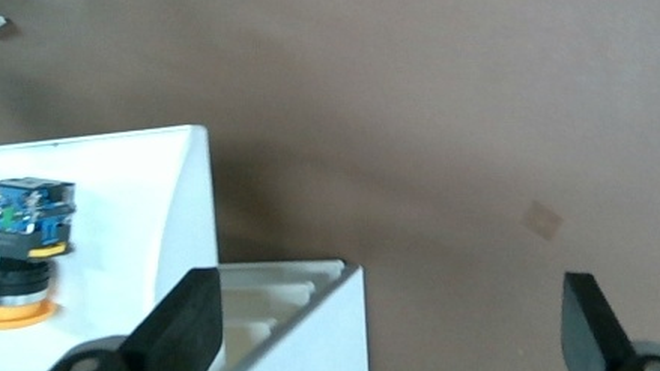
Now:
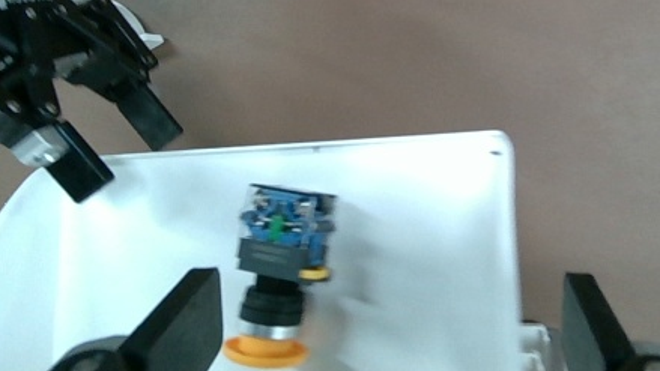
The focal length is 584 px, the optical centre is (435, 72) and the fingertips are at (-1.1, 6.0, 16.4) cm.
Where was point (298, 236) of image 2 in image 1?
[26, 224]
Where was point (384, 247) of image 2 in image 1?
[111, 223]
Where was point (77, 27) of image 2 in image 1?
out of view
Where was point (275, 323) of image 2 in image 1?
[17, 293]
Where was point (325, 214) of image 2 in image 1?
[56, 201]
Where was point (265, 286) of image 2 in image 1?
[6, 265]
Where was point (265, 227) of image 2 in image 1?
out of view
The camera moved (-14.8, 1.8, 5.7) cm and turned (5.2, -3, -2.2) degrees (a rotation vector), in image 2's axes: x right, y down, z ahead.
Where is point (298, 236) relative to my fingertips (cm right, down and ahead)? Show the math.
Match in image 1: (26, 224)
Lens distortion: small
Without the rotation = (26, 224) rotated by (-5.2, 3, 2.2) degrees = (54, 260)
Disparity in x = 54 - 298 = -244 px
Pixels from centre = 54 - 435 = -381 px
Depth = (focal length * move right - pixels from centre * move ahead) / disparity = (584 * (-14.8) - (-381) * 5.7) / (-244) = (-8643.2 - (-2171.7)) / (-244) = -6471.5 / (-244) = 26.5 cm
Right of the camera = (x - centre x) * depth / focal length = (298 - 435) * 26.5 / 584 = -6.2 cm
Down from the camera = (y - centre y) * depth / focal length = (236 - 72) * 26.5 / 584 = 7.4 cm
From the fingertips = (right, down, depth) - fingertips = (-6.2, 7.4, 26.5) - (-1.1, 6.0, 16.4) = (-5.1, 1.4, 10.1) cm
Between the fingers? no
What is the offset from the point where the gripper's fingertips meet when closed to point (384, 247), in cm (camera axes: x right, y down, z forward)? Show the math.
Match in image 1: (111, 223)
Lens distortion: small
Without the rotation = (111, 223) rotated by (-5.2, 3, 2.2) degrees = (135, 264)
Disparity in x = 135 - 384 = -249 px
Pixels from centre = 135 - 435 = -300 px
Depth = (focal length * move right - pixels from centre * move ahead) / disparity = (584 * (-14.8) - (-300) * 5.7) / (-249) = (-8643.2 - (-1710)) / (-249) = -6933.2 / (-249) = 27.8 cm
Right of the camera = (x - centre x) * depth / focal length = (384 - 435) * 27.8 / 584 = -2.4 cm
Down from the camera = (y - centre y) * depth / focal length = (247 - 72) * 27.8 / 584 = 8.3 cm
From the fingertips = (right, down, depth) - fingertips = (-2.4, 8.3, 27.8) - (-1.1, 6.0, 16.4) = (-1.3, 2.3, 11.4) cm
Between the fingers? no
